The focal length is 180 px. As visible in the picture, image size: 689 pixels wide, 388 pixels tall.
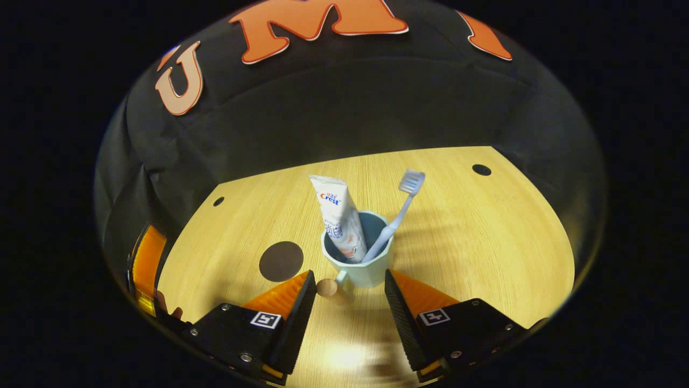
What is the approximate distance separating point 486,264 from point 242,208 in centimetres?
51.9

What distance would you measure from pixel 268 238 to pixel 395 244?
22.4cm

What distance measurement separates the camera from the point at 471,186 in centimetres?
28.8

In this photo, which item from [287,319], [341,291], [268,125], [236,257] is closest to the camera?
[287,319]

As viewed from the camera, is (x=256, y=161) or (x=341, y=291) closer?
(x=341, y=291)

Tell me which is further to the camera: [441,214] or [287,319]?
[441,214]

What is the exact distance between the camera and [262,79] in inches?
9.91

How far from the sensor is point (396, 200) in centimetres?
30.6

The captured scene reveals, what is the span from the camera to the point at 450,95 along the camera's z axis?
26.9 cm

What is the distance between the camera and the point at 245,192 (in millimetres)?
439

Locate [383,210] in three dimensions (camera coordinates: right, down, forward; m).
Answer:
(0.064, 0.023, 0.294)

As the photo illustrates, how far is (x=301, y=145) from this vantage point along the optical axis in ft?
1.389

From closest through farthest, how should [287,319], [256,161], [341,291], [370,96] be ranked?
1. [287,319]
2. [341,291]
3. [370,96]
4. [256,161]

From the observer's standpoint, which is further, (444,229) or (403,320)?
(444,229)

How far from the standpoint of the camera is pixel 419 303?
83mm

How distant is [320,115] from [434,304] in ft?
1.359

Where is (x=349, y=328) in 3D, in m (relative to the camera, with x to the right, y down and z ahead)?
(0.004, 0.179, 0.155)

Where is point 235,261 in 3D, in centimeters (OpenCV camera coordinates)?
(-21.4, 13.5, 26.2)

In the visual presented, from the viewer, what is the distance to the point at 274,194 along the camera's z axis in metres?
0.397

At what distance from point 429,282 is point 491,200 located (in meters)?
0.221

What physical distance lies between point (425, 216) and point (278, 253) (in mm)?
256

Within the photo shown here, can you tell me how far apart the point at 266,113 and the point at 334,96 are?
0.170m

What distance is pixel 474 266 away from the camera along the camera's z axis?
175 mm
